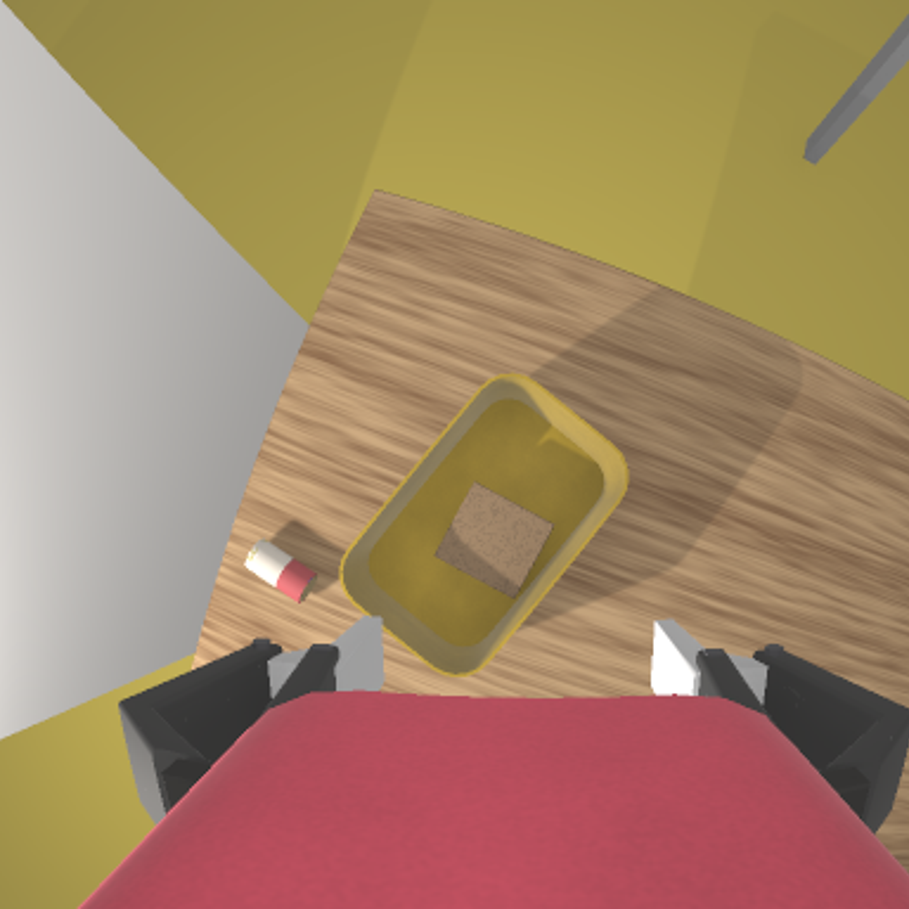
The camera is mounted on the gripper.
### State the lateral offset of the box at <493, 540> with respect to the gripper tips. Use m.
Approximately 0.017 meters left.

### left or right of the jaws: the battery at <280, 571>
I'm going with left.

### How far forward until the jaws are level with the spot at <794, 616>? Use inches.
10.8 inches along the approach axis.

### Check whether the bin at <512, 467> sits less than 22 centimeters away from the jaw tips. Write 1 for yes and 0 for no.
0

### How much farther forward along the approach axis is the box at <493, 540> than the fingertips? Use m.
Something like 0.237 meters.

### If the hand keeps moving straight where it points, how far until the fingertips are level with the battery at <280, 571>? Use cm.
Approx. 23.9 centimeters.

